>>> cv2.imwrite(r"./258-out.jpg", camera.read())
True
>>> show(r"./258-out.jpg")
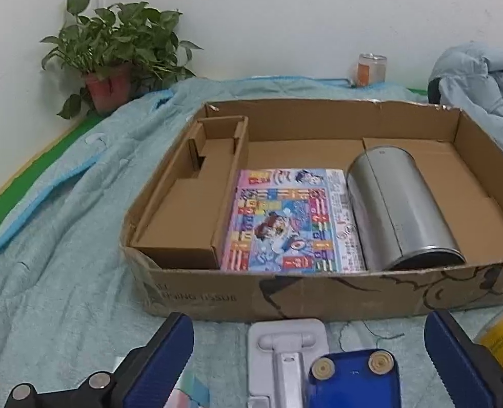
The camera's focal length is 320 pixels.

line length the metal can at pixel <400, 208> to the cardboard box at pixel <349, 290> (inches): 3.3
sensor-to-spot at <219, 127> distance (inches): 18.1
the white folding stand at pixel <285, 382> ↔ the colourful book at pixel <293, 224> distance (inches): 6.0
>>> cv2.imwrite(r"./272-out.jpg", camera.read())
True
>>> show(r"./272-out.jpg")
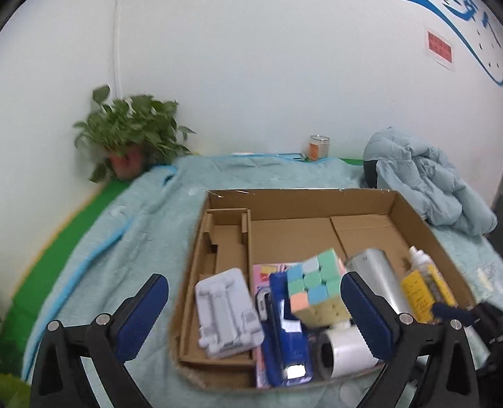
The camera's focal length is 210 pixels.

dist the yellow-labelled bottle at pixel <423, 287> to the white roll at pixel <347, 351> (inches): 5.8
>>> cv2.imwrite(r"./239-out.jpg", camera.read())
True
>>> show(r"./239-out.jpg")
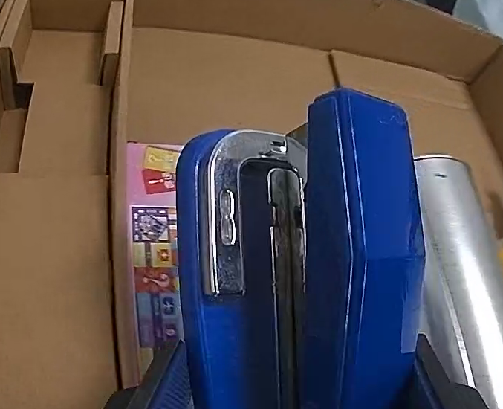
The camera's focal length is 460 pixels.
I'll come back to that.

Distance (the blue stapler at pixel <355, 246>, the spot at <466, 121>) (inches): 14.6
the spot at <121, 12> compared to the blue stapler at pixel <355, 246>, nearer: blue stapler at pixel <355, 246>
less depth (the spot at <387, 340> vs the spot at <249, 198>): spot at <387, 340>
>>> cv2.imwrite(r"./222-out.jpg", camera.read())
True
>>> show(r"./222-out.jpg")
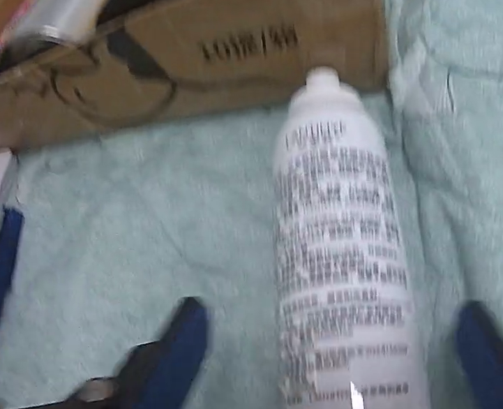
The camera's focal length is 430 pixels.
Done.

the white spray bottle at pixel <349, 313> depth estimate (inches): 4.2
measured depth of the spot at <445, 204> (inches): 5.6
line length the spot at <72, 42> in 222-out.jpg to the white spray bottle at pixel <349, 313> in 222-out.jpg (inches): 7.0
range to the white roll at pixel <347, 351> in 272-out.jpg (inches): 5.5
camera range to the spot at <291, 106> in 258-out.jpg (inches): 19.3
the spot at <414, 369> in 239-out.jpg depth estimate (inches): 3.9
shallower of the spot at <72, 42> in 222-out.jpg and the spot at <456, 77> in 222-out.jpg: spot at <456, 77> in 222-out.jpg
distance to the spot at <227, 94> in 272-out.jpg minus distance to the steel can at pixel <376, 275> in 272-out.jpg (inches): 20.6
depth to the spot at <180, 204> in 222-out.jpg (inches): 7.9
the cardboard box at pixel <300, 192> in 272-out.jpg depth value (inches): 16.3
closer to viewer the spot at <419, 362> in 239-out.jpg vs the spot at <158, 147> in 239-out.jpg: spot at <419, 362> in 239-out.jpg
